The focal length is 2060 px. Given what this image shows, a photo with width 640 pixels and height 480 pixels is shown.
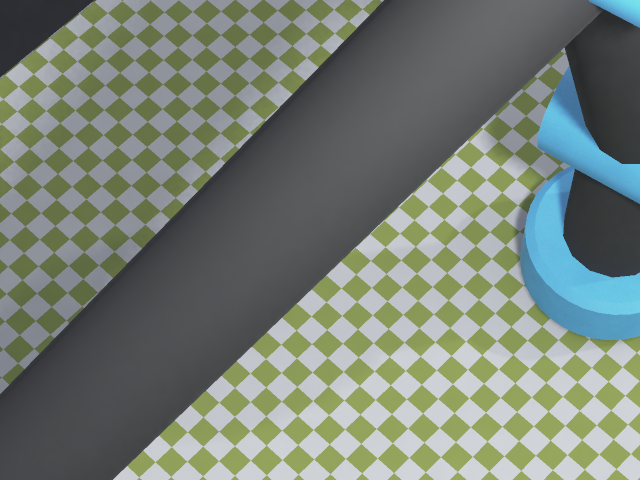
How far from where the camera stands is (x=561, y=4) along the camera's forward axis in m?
0.584

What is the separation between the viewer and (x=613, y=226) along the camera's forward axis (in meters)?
0.895

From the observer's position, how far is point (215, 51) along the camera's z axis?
3.387 feet

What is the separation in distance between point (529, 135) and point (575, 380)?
132mm

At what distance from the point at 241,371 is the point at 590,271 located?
0.545 ft

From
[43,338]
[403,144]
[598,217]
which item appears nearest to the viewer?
[403,144]

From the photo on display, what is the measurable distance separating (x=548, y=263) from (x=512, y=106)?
0.111 m

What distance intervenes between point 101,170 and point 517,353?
22.0cm

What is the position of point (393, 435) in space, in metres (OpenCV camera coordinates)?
(0.033, 0.089, 0.936)

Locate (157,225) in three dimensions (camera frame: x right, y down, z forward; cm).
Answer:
(-7.8, -0.7, 98.6)

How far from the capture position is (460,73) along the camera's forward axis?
59.7 centimetres

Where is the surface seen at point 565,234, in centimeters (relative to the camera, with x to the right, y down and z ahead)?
(11.2, -0.2, 93.9)

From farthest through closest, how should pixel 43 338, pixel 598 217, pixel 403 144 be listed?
pixel 43 338 → pixel 598 217 → pixel 403 144

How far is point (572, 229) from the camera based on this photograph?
0.926 metres

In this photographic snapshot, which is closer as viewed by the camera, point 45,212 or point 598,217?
point 598,217

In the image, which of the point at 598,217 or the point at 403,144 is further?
the point at 598,217

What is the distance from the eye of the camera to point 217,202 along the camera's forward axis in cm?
63.9

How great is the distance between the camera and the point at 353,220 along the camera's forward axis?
62.8 cm

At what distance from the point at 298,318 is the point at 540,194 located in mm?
126

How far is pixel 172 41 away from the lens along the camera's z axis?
1.035m

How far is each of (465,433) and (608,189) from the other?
139mm

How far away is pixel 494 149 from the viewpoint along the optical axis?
1.006m
